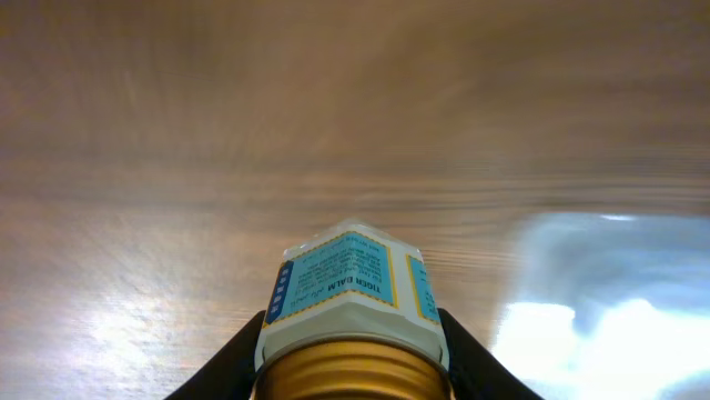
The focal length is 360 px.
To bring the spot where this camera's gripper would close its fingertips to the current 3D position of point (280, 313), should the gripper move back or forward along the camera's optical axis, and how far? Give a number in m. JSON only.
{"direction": "back", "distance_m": 0.019}

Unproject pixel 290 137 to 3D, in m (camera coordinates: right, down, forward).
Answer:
(-0.033, -0.032, 0.182)

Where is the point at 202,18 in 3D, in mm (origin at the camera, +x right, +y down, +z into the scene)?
(-71, -84, 165)

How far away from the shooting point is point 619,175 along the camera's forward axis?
0.191 meters

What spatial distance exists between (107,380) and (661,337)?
35.1cm

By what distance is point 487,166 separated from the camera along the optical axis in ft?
0.619

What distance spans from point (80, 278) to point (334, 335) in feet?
0.673

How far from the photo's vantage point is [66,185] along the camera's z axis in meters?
0.188

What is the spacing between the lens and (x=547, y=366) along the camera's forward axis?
0.230 m

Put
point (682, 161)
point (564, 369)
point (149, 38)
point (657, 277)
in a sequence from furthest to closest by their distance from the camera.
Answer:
point (564, 369), point (657, 277), point (682, 161), point (149, 38)

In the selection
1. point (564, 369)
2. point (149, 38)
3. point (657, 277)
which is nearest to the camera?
point (149, 38)

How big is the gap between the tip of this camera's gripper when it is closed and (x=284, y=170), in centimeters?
11.1

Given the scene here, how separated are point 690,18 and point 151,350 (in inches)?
13.32

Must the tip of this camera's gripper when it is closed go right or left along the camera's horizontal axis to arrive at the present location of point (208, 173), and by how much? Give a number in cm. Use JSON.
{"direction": "left", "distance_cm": 7.6}

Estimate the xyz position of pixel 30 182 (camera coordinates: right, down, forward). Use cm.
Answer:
(-17.1, -1.0, 18.7)

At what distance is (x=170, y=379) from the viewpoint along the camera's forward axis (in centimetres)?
22.7

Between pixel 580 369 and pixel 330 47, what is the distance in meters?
0.248

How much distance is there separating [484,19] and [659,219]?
149 millimetres

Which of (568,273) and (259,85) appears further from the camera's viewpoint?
(568,273)

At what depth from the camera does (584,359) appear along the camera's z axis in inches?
8.99

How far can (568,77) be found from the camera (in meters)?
0.175

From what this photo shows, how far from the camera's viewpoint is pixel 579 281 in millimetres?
210

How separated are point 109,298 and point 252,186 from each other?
0.367 ft

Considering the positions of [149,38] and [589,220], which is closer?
[149,38]

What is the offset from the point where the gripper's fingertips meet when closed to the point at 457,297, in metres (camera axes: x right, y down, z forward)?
(0.061, 0.023, 0.117)

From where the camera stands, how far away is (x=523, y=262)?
0.206 metres

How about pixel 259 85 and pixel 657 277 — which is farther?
pixel 657 277
